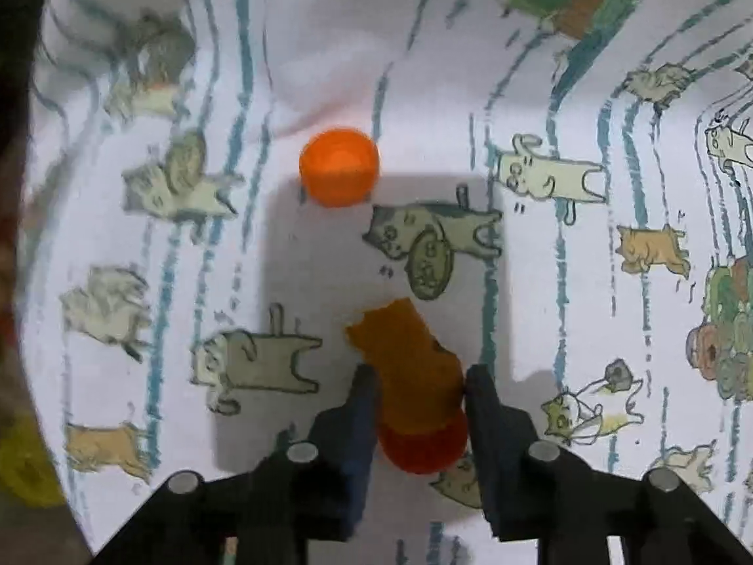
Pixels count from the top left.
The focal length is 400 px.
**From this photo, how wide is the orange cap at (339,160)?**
About 1.2 inches

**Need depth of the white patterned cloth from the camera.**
About 5.3 inches

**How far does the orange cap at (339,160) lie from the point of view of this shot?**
About 5.7 inches

